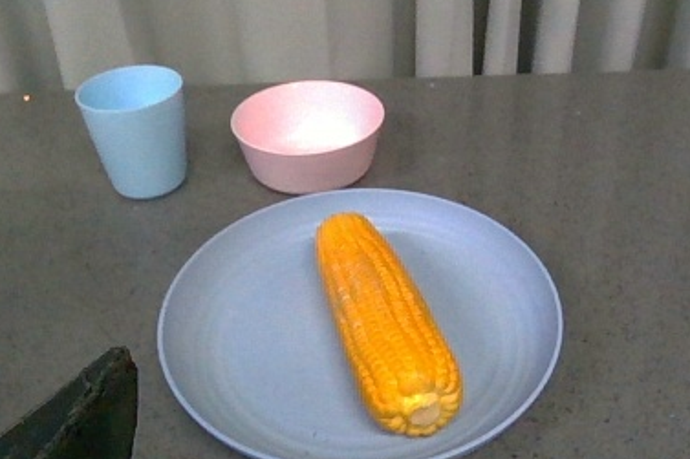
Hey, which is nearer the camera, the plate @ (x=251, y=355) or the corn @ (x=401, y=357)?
The corn
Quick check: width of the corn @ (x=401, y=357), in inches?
Approximately 1.9 in
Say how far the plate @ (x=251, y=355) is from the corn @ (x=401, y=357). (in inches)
Approximately 4.0 in
